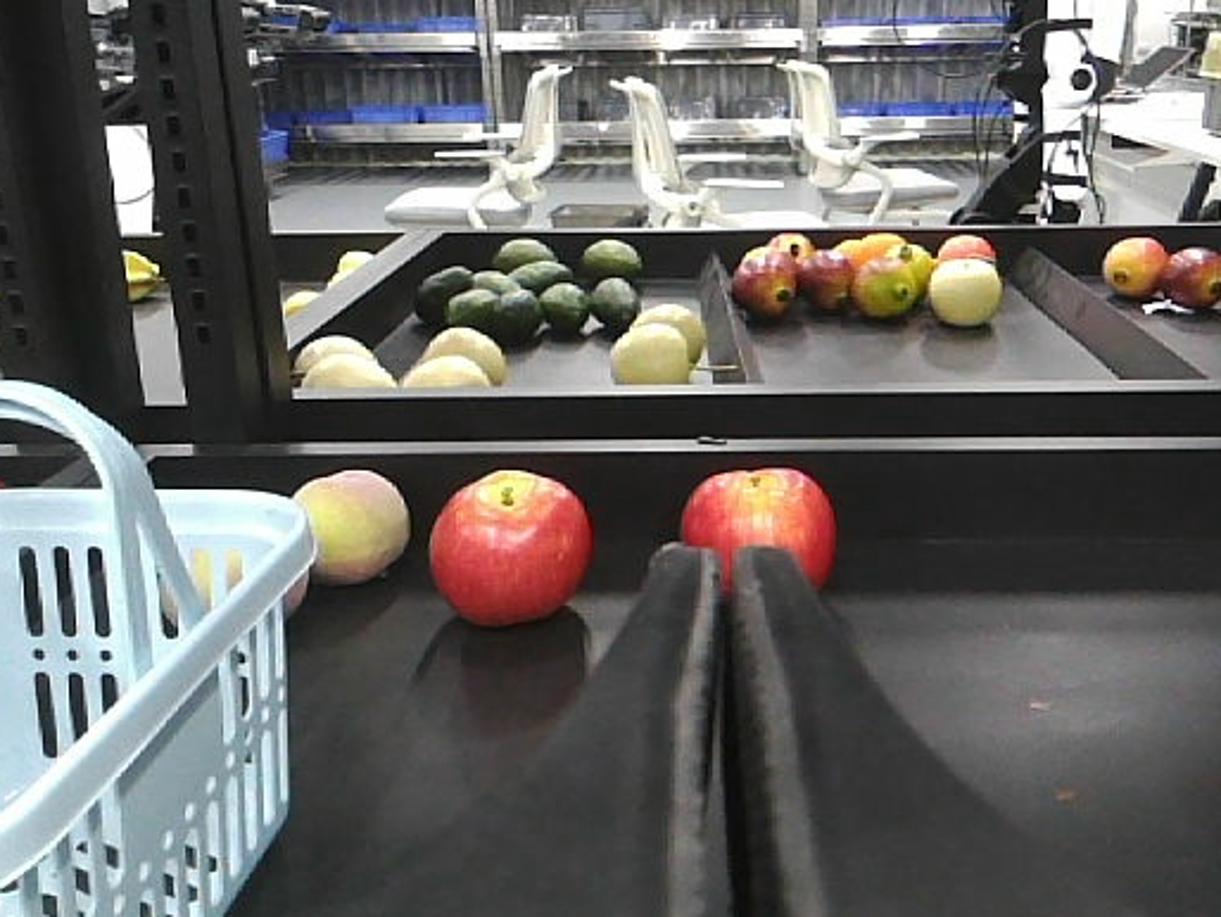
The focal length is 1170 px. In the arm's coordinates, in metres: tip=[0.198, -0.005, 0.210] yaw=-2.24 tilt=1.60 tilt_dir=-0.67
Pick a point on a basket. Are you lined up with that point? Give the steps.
Basket: pixel (127, 744)
Going straight down, the gripper lands: below the image
Gap right in the image ≈ -0.185 m
Gap up in the image ≈ 0.218 m
Image right, in the arm's axes = (cos(yaw), sin(yaw)) = (cos(-2.24), sin(-2.24)) = (-0.620, -0.784)
Image up, in the arm's axes = (-sin(yaw), cos(yaw)) = (0.784, -0.620)
Move = gap right × image right + gap up × image up = -0.185 × (-0.620, -0.784) + 0.218 × (0.784, -0.620) = (0.286, 0.010) m
Goal = tip + move = (0.198, -0.005) + (0.286, 0.010) = (0.484, 0.005) m
Length of the move = √(0.286² + 0.010²) = 0.286 m
Lined up (within 0.02 m)? 0.286 ≥ 0.02, so no
